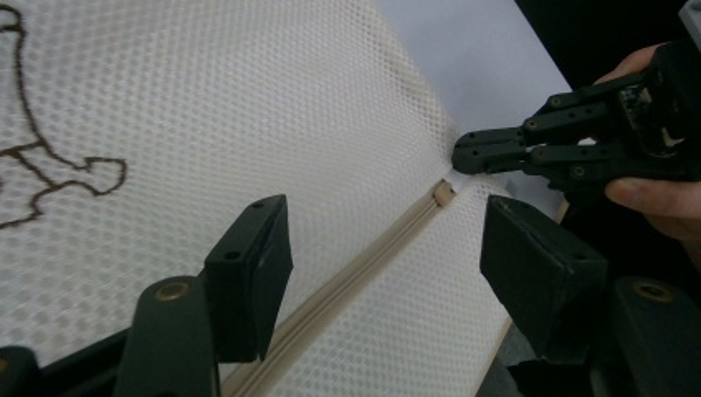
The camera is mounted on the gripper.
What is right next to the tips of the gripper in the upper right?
The end of the zipper
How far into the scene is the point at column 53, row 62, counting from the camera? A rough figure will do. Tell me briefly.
Approximately 5 in.
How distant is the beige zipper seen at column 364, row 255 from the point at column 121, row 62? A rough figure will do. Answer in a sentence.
It's about 5 in.
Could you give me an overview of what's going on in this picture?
A white mesh fabric item with a beige zipper and some brown line embroidery is spread out in view. A black gripper at the upper right, with a person's hand beside it, is at the end of the zipper. Two more black gripper jaws frame the bottom of the view.
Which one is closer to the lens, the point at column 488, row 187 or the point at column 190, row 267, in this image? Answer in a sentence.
The point at column 190, row 267 is the nearer one.
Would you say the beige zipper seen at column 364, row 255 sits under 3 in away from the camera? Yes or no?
no
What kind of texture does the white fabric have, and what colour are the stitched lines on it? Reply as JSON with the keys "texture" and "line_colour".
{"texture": "mesh with small holes", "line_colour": "brown"}
